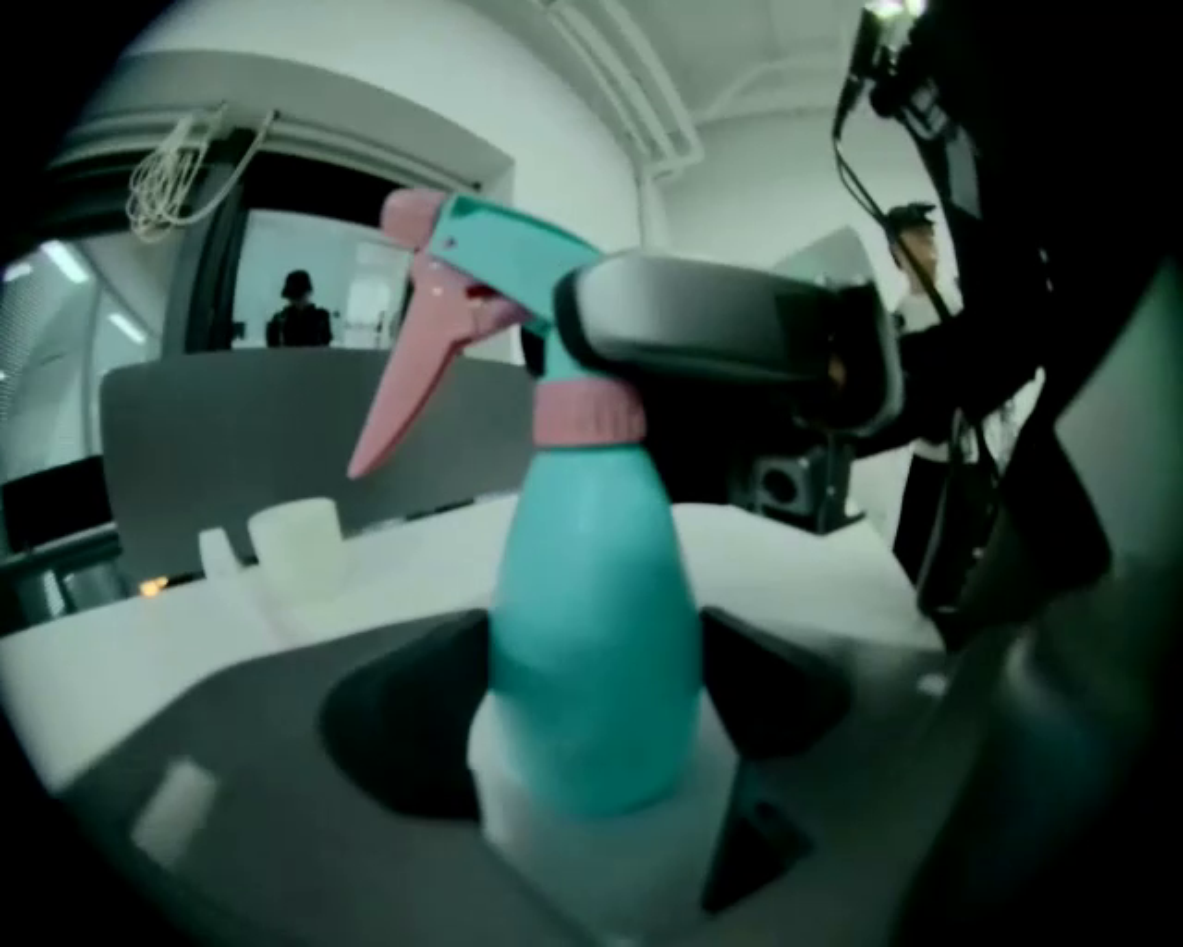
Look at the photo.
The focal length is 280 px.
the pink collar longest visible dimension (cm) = 4
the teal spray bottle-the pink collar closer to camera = teal spray bottle
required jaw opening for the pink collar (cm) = 2
